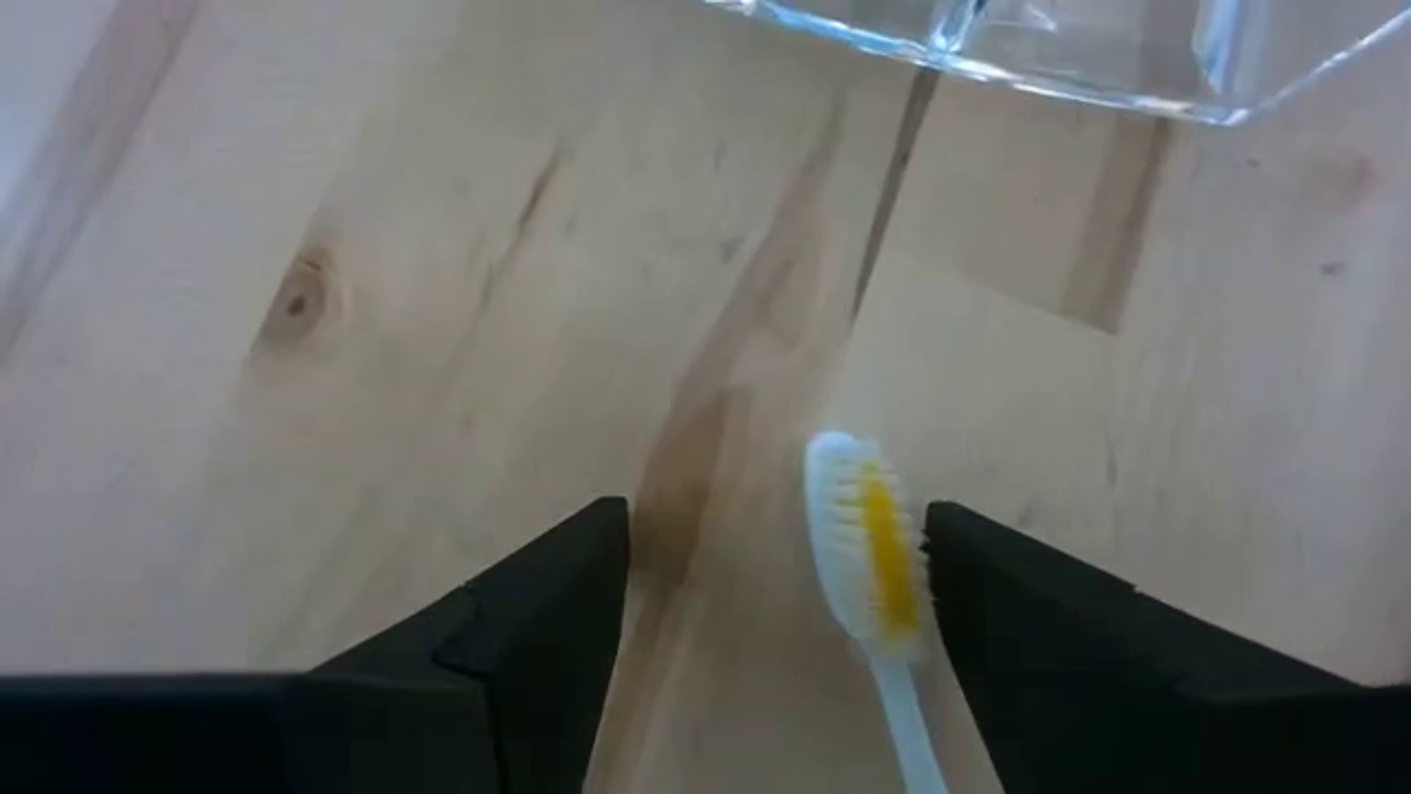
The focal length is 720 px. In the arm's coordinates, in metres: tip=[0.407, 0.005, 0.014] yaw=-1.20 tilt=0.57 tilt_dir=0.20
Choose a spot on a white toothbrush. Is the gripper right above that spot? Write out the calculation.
White toothbrush: pixel (867, 541)
Going straight down, the gripper lands at: (773, 528)
Gap right in the image ≈ 0.015 m
Gap up in the image ≈ -0.002 m
Image right, in the arm's axes = (cos(yaw), sin(yaw)) = (cos(-1.20), sin(-1.20)) = (0.362, -0.932)
Image up, in the arm's axes = (-sin(yaw), cos(yaw)) = (0.932, 0.362)
Move = gap right × image right + gap up × image up = 0.015 × (0.362, -0.932) + (-0.002) × (0.932, 0.362) = (0.004, -0.015) m
New position = tip + move = (0.407, 0.005) + (0.004, -0.015) = (0.411, -0.010) m
Length of the move = √(0.004² + (-0.015)²) = 0.016 m
Lined up (within 0.02 m)? 0.016 < 0.02, so yes
